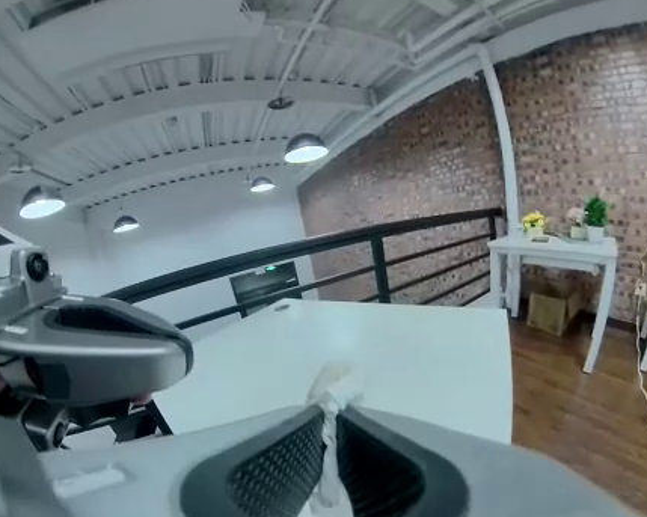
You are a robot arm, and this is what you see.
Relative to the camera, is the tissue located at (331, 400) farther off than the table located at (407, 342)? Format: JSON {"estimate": false}
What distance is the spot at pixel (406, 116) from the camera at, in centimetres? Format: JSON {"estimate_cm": 261.6}
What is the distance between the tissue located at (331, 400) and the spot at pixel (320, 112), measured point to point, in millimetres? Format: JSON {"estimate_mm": 4198}
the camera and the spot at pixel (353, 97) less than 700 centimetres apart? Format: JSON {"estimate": true}
